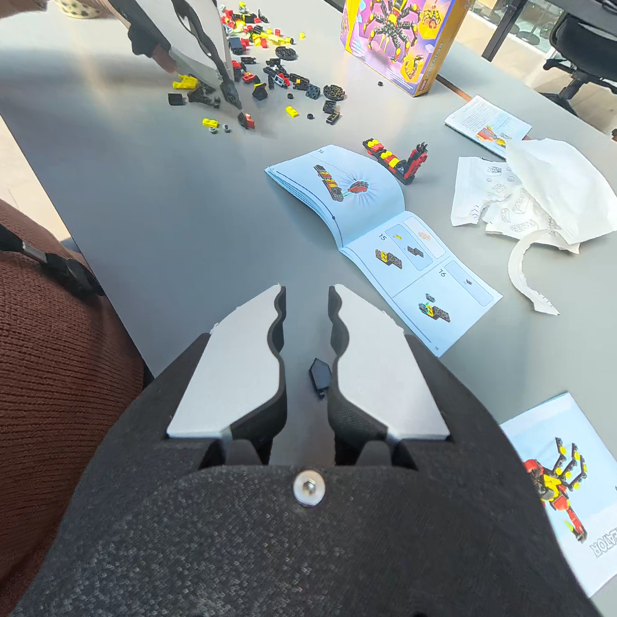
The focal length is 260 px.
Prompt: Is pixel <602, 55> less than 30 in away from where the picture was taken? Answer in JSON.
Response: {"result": false}

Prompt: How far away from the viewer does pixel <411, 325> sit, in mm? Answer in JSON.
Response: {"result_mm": 232}

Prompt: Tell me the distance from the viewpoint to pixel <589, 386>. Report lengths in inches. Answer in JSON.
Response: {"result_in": 9.1}

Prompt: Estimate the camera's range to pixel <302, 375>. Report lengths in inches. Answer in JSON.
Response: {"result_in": 7.9}

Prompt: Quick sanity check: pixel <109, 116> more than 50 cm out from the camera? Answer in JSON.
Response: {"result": false}

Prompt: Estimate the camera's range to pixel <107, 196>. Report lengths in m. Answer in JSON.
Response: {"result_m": 0.244}

